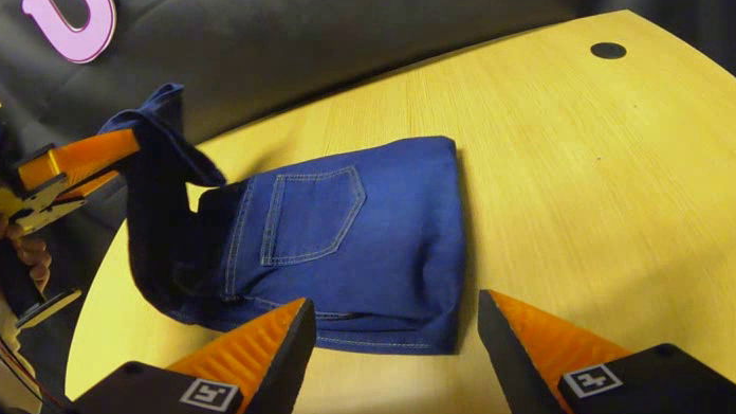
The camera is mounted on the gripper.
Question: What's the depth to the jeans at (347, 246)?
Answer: About 316 mm

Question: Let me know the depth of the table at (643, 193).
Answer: About 238 mm

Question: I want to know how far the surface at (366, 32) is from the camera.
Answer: About 496 mm

